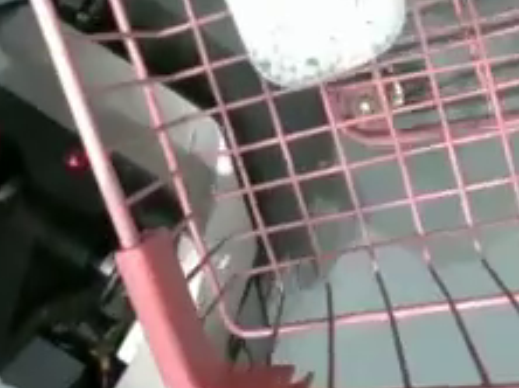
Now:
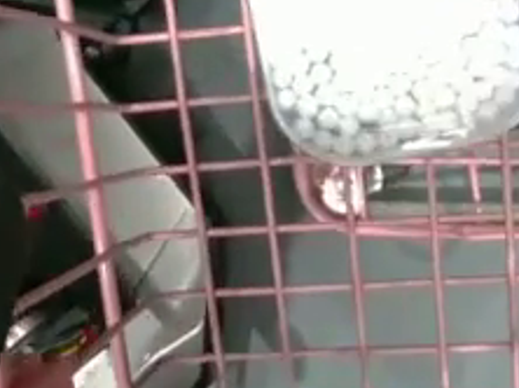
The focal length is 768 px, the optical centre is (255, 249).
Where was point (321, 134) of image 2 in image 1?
[285, 72]
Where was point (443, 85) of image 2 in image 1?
[350, 29]
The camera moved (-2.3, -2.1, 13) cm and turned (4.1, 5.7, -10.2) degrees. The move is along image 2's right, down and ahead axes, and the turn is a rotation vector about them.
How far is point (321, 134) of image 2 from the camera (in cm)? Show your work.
Same point in image 1: (285, 72)
Lens distortion: small
With the camera's turn undone = (285, 72) rotated by (-4.1, -5.7, 10.2) degrees = (235, 130)
Shift in x = 235 - 321 = -86 px
Pixels from centre = 235 - 255 = -20 px
Depth = (focal length * move right - pixels from centre * move ahead) / shift = (768 * (-2.3) - (-20) * 13) / (-86) = (-1766.4 - (-260)) / (-86) = -1506.4 / (-86) = 17.5 cm
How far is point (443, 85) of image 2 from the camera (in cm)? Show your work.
Same point in image 1: (350, 29)
Lens distortion: small
With the camera's turn undone = (350, 29) rotated by (-4.1, -5.7, 10.2) degrees = (304, 102)
Shift in x = 304 - 443 = -139 px
Pixels from centre = 304 - 255 = 49 px
Depth = (focal length * move right - pixels from centre * move ahead) / shift = (768 * (-2.3) - 49 * 13) / (-139) = (-1766.4 - 637) / (-139) = -2403.4 / (-139) = 17.3 cm
